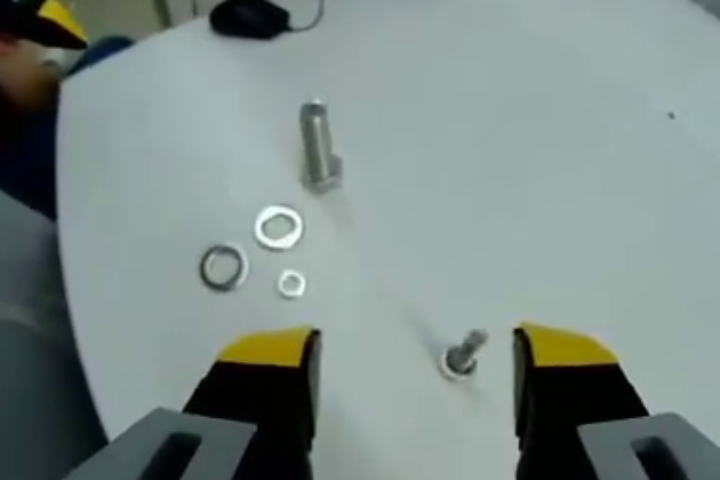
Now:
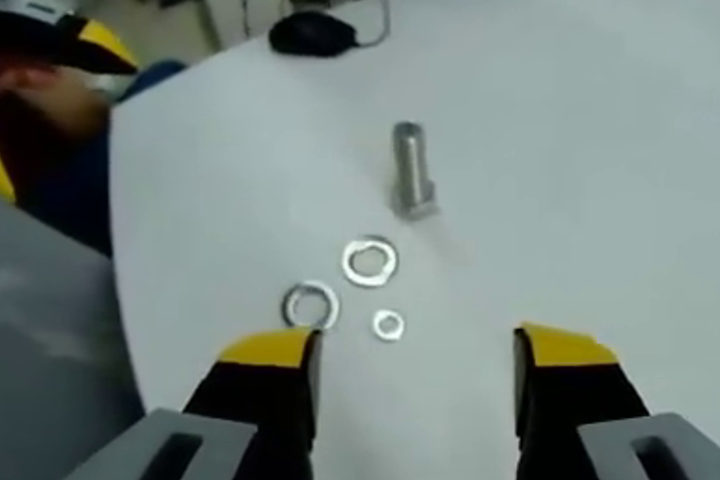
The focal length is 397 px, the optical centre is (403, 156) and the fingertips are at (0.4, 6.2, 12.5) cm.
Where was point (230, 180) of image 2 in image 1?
[163, 152]
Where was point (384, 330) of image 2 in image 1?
[287, 288]
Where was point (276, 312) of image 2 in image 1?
[196, 271]
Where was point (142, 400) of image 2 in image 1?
[83, 366]
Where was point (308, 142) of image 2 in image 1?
[235, 119]
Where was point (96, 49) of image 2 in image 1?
[51, 25]
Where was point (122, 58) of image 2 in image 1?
[73, 34]
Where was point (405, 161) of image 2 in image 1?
[311, 139]
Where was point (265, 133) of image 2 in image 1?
[198, 109]
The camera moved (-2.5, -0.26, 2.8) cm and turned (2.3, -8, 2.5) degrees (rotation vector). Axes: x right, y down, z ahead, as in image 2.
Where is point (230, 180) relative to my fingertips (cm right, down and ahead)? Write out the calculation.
Match in image 1: (163, 152)
Lens distortion: too large to triangulate
Estimated depth: about 30.4 cm
Right of the camera: about -14.2 cm
Down from the camera: about 1.9 cm
From the fingertips = (right, down, depth) - fingertips = (-14.2, 1.9, 30.4) - (0.4, 6.2, 12.5) = (-14.6, -4.3, 17.9) cm
Between the fingers? no
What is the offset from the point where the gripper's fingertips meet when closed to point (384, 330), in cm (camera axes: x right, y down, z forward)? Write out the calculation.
Match in image 1: (287, 288)
Lens distortion: too large to triangulate
Estimated depth: about 21.0 cm
Right of the camera: about -1.0 cm
Down from the camera: about 9.9 cm
From the fingertips = (right, down, depth) - fingertips = (-1.0, 9.9, 21.0) - (0.4, 6.2, 12.5) = (-1.4, 3.7, 8.5) cm
Between the fingers? no
